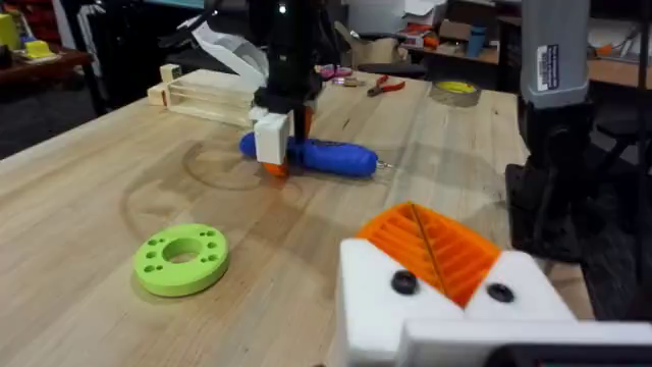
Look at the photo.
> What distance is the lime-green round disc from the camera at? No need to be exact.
13 inches.
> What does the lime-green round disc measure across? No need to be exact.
3 inches.
